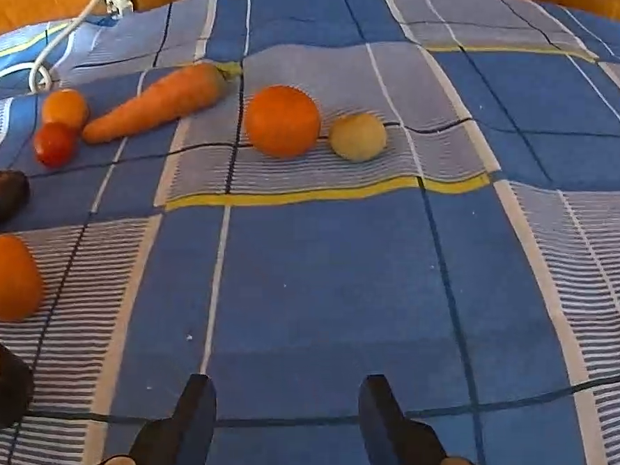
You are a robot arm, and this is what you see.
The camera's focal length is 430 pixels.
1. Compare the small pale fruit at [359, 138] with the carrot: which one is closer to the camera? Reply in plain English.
The nearer to the camera, of the small pale fruit at [359, 138] and the carrot, is the small pale fruit.
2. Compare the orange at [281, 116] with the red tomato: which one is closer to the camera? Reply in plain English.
The nearer to the camera, of the orange at [281, 116] and the red tomato, is the orange.
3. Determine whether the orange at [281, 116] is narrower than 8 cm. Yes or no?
Yes
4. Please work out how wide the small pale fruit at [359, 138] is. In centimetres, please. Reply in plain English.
To grasp the small pale fruit at [359, 138], the gripper must open about 3 cm.
